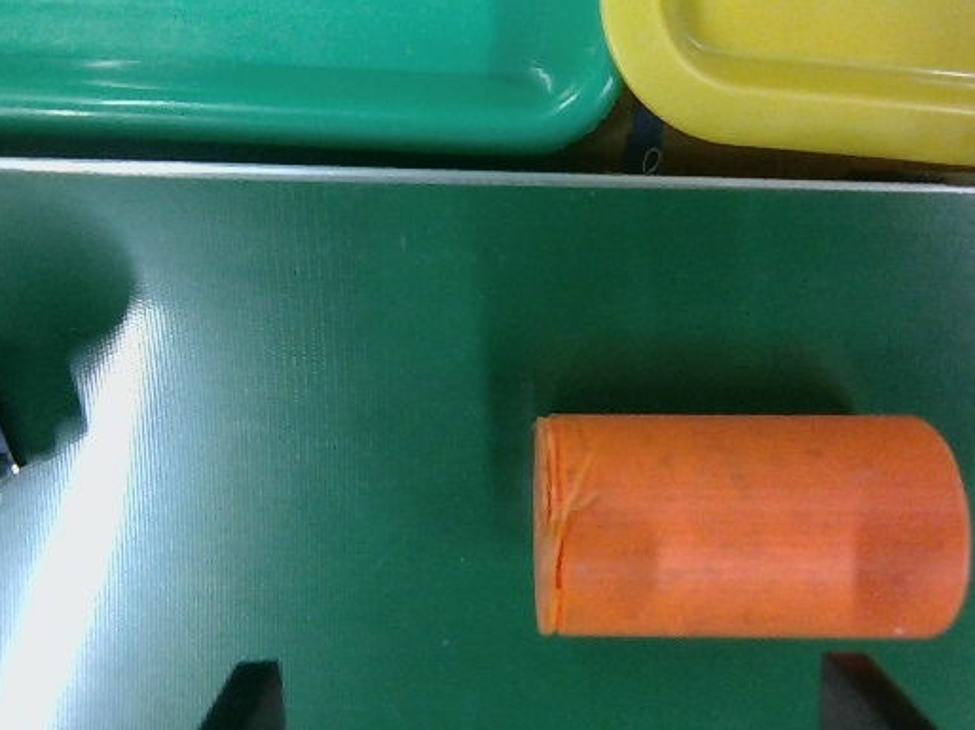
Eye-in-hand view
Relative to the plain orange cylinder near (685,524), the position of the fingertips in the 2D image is lower.
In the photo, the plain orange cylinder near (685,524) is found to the right of the gripper.
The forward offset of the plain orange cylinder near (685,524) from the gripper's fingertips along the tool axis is 13mm.
